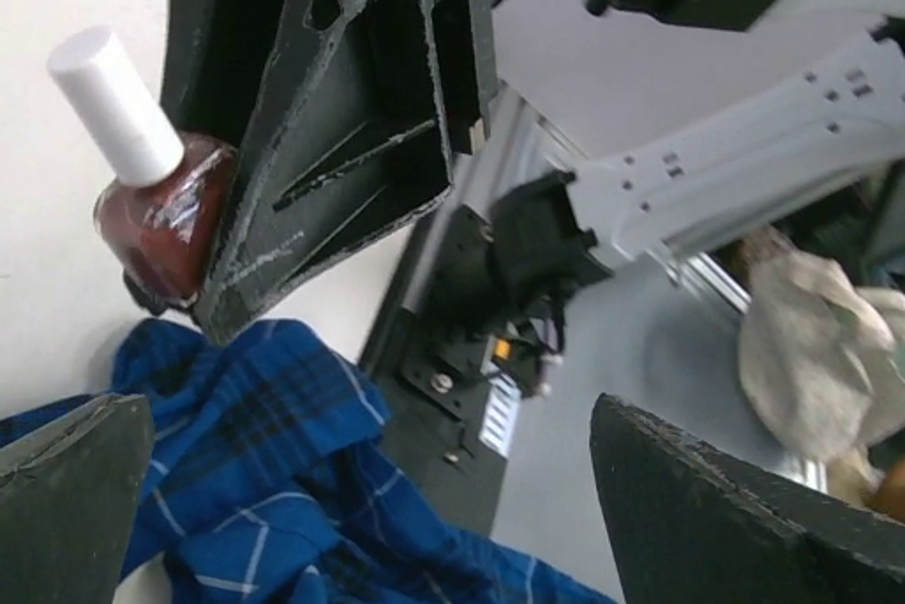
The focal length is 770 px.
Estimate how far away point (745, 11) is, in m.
0.259
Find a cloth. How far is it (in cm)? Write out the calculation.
Location: (838, 380)
Edge pixels: (780, 254), (874, 442)
Span in the image = √((874 - 780)² + (442 - 254)²) = 210 px
Physical span ≈ 22.5 cm
Depth = focal length · physical span / span in the image = 770 · 22.5 / 210 = 82.5 cm
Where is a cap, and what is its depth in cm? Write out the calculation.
Location: (90, 64)
Edge pixels: (86, 128), (146, 89)
Span in the image = √((146 - 86)² + (128 - 89)²) = 72 px
Physical span ≈ 1.5 cm
Depth = focal length · physical span / span in the image = 770 · 1.5 / 72 = 16.0 cm
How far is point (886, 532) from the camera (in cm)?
8.2
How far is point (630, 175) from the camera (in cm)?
51.0
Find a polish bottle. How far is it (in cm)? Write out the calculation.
Location: (157, 212)
Edge pixels: (121, 43), (197, 293)
Span in the image = √((197 - 121)² + (293 - 43)²) = 261 px
Physical span ≈ 5.6 cm
Depth = focal length · physical span / span in the image = 770 · 5.6 / 261 = 16.5 cm
